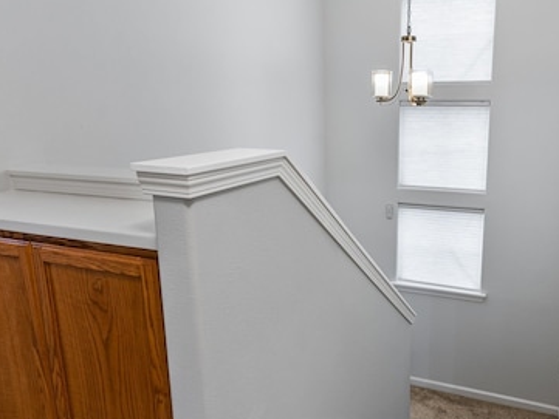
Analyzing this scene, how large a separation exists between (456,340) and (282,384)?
3.03 m

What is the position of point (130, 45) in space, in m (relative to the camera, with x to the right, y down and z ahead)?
(-0.74, -0.84, 2.65)

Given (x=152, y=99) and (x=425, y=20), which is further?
(x=425, y=20)

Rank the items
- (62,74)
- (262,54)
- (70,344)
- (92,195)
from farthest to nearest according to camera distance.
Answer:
(262,54)
(62,74)
(92,195)
(70,344)

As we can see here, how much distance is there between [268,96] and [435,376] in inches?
115

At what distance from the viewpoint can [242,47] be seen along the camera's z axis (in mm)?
3429

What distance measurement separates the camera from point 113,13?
2.55 metres

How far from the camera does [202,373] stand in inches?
51.7

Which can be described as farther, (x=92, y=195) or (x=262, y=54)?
(x=262, y=54)

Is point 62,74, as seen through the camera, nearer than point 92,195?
No

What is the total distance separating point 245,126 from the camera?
3.53 meters

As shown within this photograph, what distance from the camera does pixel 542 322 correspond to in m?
3.76

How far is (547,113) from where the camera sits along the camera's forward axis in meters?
3.46

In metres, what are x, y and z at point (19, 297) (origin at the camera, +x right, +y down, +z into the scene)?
(-0.80, 0.28, 1.70)

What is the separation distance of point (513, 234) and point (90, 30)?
10.7ft

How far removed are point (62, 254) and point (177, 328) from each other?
0.45 meters

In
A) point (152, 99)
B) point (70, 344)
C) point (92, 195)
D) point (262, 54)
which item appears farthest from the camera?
point (262, 54)

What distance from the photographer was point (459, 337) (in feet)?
13.7

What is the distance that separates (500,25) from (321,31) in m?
1.54

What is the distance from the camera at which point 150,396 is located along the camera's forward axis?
149cm

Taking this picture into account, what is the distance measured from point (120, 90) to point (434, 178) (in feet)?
8.59

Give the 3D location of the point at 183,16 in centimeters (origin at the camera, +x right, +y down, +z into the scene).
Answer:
(-53, -112, 294)

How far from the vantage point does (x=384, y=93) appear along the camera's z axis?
3089mm
